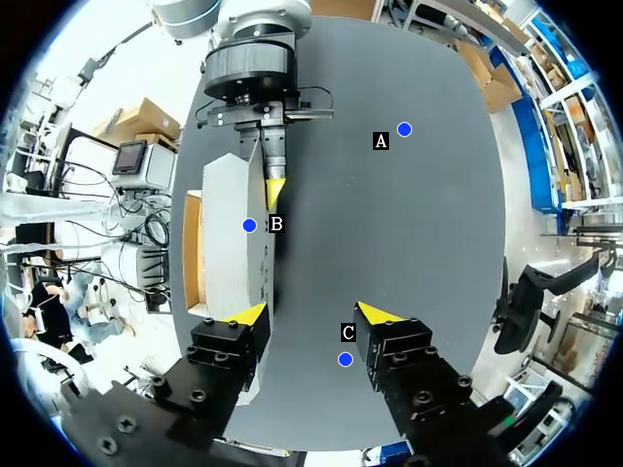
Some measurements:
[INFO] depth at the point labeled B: 0.144 m
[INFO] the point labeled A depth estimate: 0.311 m
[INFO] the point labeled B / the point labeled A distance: 0.327 m
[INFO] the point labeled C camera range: 0.314 m
